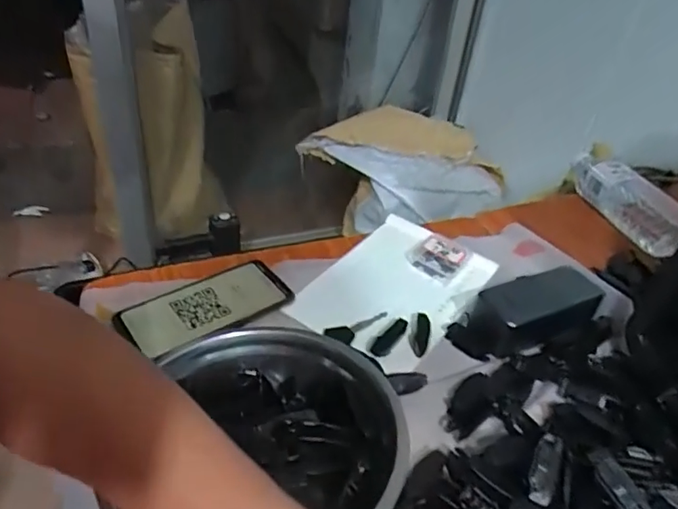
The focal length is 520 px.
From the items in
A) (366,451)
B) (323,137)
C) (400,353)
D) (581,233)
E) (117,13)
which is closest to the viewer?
(366,451)

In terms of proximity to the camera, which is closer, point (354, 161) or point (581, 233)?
point (581, 233)

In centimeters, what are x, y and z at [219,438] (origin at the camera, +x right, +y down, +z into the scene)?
(-5.9, 9.0, 25.4)

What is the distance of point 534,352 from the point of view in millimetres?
514

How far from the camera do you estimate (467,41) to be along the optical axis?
4.227 feet

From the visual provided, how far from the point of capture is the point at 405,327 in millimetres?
522

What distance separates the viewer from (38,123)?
6.712ft

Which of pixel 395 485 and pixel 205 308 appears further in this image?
pixel 205 308

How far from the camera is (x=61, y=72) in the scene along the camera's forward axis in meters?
2.097

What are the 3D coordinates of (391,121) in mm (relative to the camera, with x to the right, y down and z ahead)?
(126, -318, 1259)

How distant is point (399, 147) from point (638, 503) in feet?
3.481

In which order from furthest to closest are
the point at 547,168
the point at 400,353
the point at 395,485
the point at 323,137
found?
the point at 547,168
the point at 323,137
the point at 400,353
the point at 395,485

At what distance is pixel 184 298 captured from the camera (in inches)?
20.39

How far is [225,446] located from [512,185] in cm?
170.9

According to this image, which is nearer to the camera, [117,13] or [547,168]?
[117,13]

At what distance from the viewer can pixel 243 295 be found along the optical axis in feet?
1.725

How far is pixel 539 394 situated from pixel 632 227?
338 mm

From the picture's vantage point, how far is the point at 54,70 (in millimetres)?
2172

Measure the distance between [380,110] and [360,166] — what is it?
13.8 centimetres

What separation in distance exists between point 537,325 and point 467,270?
4.32 inches

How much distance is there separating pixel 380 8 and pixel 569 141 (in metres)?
0.855

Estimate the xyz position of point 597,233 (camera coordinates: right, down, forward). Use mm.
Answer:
(361, -30, 749)

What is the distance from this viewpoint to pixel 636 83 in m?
1.642
